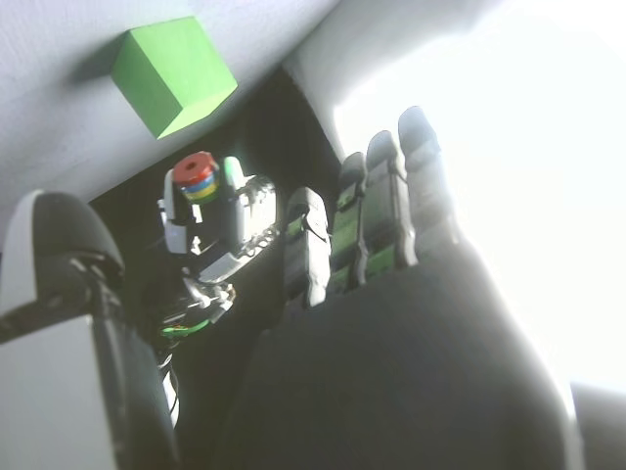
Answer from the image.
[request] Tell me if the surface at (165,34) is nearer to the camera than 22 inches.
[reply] yes
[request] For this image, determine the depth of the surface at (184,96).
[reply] 22.6 centimetres
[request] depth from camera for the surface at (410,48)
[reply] 44.3 centimetres
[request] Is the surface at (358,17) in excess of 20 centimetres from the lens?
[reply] yes
